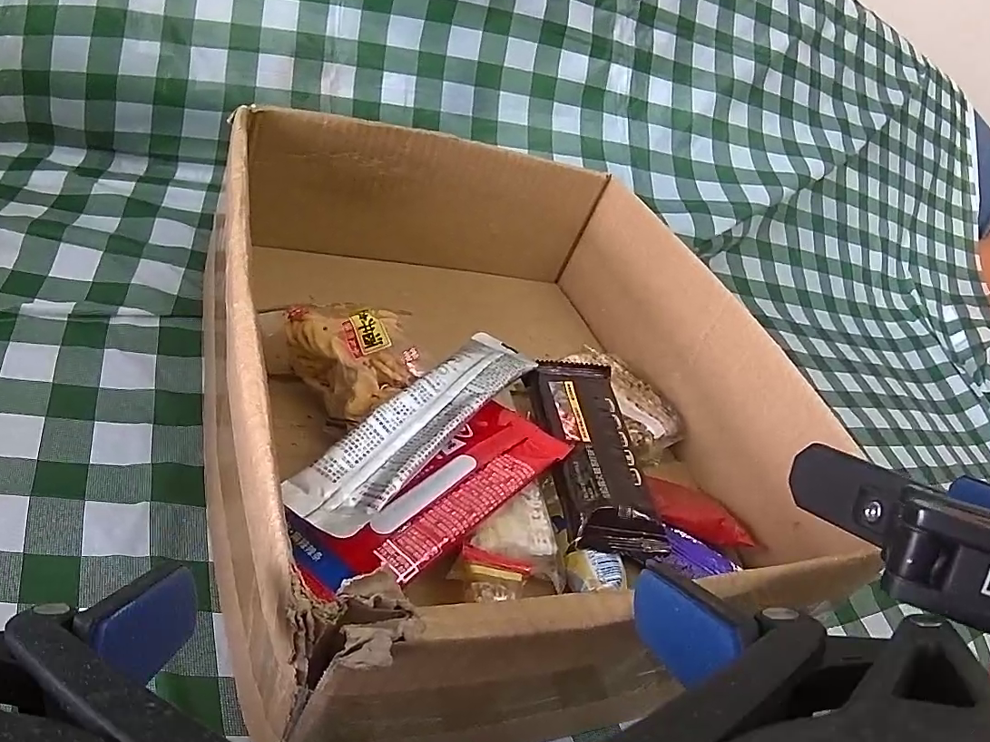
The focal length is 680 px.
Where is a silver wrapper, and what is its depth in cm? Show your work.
Position in the image: (411, 428)
Edge pixels: (386, 404), (429, 459)
Size in pixels = √((429 − 386)² + (459 − 404)²) = 70 px
Real size ≈ 3.2 cm
Depth = focal length × real size ÷ size in pixels = 680 × 3.2 ÷ 70 = 31.1 cm
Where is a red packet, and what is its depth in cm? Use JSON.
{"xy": [475, 496], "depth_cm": 29.3}
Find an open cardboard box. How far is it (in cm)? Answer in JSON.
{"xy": [701, 337], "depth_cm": 40.5}
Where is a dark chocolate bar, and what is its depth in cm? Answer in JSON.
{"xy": [588, 442], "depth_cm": 33.0}
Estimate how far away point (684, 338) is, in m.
0.419
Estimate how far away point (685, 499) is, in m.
0.355
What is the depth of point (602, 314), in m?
0.496
